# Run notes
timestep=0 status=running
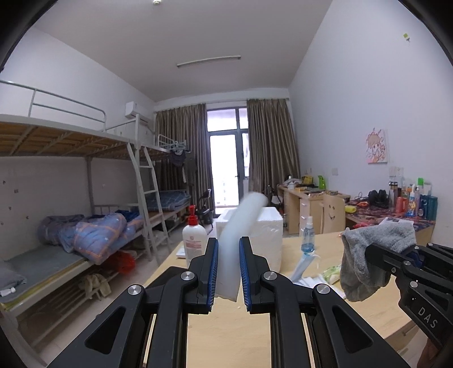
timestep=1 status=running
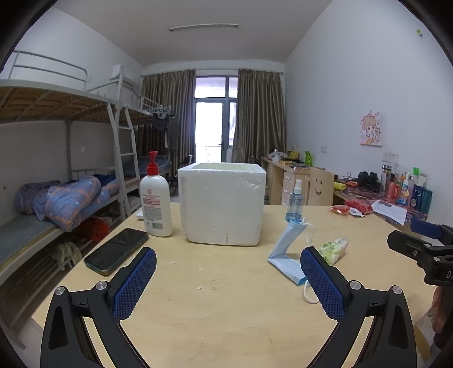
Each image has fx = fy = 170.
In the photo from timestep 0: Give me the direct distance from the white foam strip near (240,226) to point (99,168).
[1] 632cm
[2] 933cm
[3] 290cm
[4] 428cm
[3]
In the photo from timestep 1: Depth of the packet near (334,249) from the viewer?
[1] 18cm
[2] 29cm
[2]
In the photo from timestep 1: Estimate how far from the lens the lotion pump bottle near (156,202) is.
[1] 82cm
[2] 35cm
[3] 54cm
[2]
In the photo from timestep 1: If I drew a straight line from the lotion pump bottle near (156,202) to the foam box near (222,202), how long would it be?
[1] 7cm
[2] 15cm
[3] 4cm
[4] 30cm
[2]
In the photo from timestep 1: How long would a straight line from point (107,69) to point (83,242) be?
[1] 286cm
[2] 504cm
[1]
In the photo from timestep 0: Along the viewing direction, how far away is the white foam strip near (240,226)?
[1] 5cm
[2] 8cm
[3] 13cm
[3]
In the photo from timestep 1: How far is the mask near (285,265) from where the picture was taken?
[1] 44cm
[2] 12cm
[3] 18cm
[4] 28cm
[4]
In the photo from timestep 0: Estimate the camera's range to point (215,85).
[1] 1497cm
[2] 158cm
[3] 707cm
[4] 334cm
[4]
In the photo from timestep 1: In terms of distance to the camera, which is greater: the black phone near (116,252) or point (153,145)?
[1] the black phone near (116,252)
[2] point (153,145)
[2]
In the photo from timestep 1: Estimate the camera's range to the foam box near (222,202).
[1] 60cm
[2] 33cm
[2]
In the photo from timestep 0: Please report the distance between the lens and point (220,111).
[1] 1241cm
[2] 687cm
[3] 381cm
[3]
